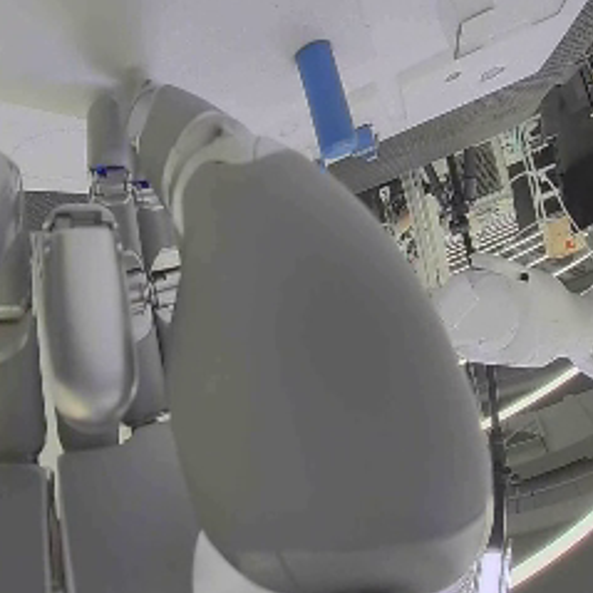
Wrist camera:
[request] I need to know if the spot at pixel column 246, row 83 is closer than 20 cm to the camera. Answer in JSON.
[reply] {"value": true}
